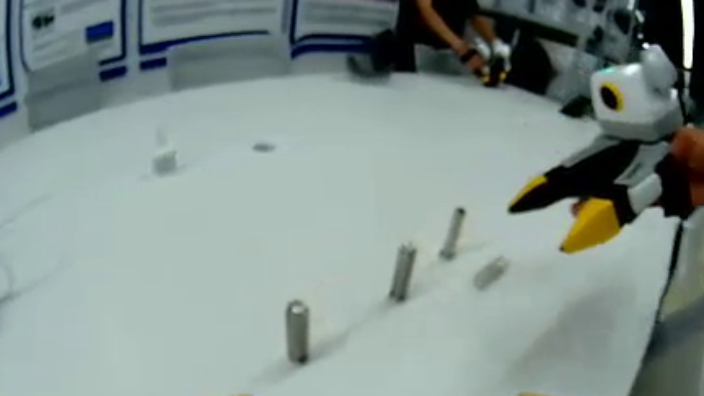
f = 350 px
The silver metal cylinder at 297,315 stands 6 cm high.
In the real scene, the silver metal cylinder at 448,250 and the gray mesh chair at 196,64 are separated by 97 cm, point to point.
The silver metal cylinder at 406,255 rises 6 cm from the table.
